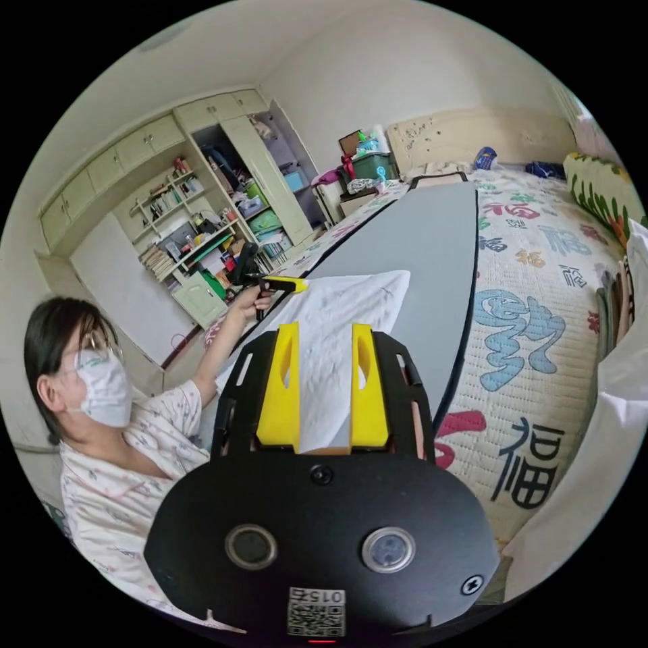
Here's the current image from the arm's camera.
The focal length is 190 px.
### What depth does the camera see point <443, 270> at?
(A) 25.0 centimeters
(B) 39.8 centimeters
(B)

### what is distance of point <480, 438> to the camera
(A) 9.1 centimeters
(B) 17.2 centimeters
(B)

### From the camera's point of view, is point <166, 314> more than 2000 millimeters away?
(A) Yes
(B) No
(A)

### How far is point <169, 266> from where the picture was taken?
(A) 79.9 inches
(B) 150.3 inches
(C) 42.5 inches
(A)

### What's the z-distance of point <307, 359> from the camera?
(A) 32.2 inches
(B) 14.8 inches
(B)

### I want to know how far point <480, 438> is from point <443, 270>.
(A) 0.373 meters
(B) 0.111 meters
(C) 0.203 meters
(A)

